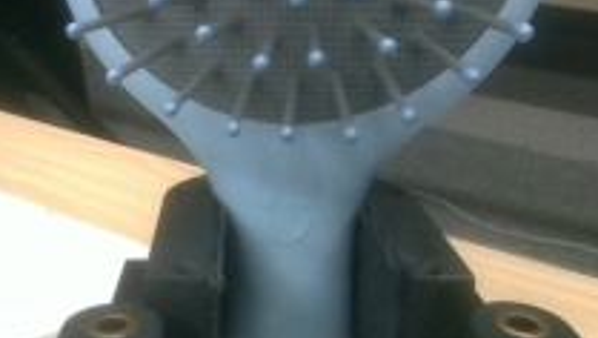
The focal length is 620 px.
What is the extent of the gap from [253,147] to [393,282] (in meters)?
0.03

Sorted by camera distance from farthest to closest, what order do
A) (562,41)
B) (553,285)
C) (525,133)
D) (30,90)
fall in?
(562,41) > (525,133) > (30,90) > (553,285)

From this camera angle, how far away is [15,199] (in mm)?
380

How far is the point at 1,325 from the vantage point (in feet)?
0.99

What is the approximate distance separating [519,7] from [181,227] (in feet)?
0.17

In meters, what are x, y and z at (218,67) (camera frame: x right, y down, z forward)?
(-0.011, -0.014, 0.083)

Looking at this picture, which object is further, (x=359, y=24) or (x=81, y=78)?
(x=81, y=78)

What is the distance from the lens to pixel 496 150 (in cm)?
159.6

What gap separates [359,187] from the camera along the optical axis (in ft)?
0.29

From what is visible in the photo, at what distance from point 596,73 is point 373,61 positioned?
201.4 cm

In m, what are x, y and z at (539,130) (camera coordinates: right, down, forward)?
(0.603, -0.097, 1.662)

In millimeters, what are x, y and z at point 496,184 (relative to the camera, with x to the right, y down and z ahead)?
(490, 41, 1632)

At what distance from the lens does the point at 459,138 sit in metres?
1.62

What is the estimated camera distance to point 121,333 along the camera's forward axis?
6.6cm

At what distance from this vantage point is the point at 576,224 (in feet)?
5.20

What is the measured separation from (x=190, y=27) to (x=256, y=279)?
3.6 cm

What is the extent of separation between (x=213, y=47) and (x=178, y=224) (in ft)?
0.08

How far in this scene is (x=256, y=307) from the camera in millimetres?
89

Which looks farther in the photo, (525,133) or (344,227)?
(525,133)

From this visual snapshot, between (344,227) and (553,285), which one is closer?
(344,227)

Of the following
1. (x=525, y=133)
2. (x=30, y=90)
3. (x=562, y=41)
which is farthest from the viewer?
(x=562, y=41)

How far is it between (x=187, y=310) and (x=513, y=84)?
188.7 cm

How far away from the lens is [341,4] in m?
0.08
